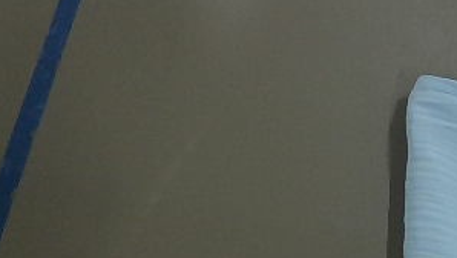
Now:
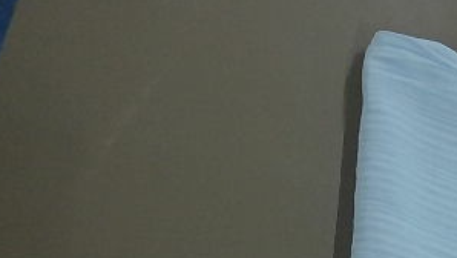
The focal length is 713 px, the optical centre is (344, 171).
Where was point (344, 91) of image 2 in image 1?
[388, 138]
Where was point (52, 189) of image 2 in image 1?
[98, 251]
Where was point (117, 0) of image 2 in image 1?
[158, 56]
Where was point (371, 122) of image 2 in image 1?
[418, 169]
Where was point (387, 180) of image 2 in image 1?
[436, 229]
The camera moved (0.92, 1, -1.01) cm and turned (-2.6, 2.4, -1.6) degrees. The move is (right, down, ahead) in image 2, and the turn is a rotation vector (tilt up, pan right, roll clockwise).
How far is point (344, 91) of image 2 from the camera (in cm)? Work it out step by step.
Match in image 1: (388, 138)
Lens distortion: small
With the camera's turn undone = (388, 138) rotated by (2.6, -2.4, 1.6) degrees = (360, 106)
Disparity in x = 360 - 344 = 16 px
Pixels from centre = 360 - 344 = 16 px
Depth = (focal length * move right - pixels from centre * move ahead) / disparity = (713 * 0.92 - 16 * (-1.01)) / 16 = (655.96 - (-16.16)) / 16 = 672.12 / 16 = 42.0 cm
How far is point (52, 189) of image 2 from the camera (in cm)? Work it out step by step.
Match in image 1: (98, 251)
Lens distortion: small
With the camera's turn undone = (98, 251) rotated by (2.6, -2.4, 1.6) degrees = (63, 212)
Disparity in y = 212 - 189 = 23 px
Pixels from centre = 212 - 171 = 41 px
Depth = (focal length * move down - pixels from centre * move ahead) / disparity = (713 * 1 - 41 * (-1.01)) / 23 = (713 - (-41.41)) / 23 = 754.41 / 23 = 32.8 cm
